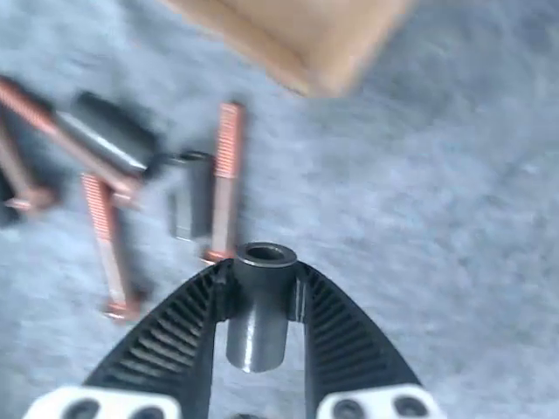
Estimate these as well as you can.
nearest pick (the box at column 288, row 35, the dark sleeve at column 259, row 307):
the dark sleeve
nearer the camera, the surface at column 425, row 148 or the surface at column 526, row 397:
the surface at column 425, row 148
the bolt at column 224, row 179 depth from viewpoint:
6.6 in
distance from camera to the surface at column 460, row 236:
7.1 in
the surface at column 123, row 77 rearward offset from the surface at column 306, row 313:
2.0 in
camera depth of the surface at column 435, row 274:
7.4 in
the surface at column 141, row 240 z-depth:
7.2 in
